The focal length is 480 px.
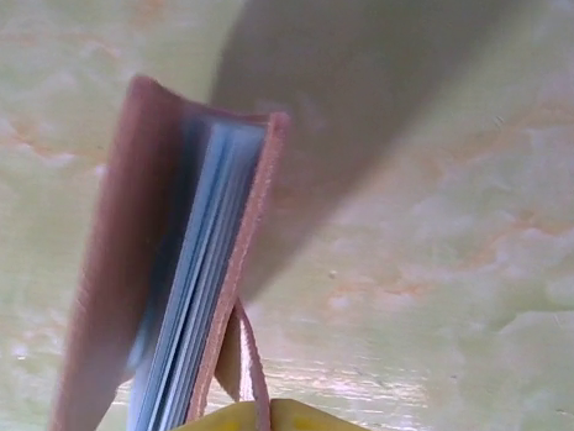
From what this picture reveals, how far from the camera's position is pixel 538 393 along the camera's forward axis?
0.551 ft

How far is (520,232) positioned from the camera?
162 mm

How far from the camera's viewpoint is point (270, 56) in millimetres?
160

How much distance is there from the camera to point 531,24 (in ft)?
0.50

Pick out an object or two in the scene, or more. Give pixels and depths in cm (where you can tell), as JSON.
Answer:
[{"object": "credit cards", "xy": [199, 297], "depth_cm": 15.7}, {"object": "green table", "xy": [477, 248], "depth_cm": 16.3}, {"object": "card holder", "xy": [125, 297]}]

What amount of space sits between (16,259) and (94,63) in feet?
0.26

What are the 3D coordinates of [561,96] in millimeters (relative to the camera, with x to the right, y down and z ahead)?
(85, -37, 155)

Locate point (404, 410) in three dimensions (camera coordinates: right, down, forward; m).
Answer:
(0.042, 0.070, 0.172)

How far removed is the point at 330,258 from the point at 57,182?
0.335ft

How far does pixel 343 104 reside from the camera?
160mm

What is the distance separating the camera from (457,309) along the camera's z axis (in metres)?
0.17

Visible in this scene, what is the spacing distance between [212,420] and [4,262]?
0.452 feet

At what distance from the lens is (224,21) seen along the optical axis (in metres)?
0.16

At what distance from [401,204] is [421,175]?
11 millimetres

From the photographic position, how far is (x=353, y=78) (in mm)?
159
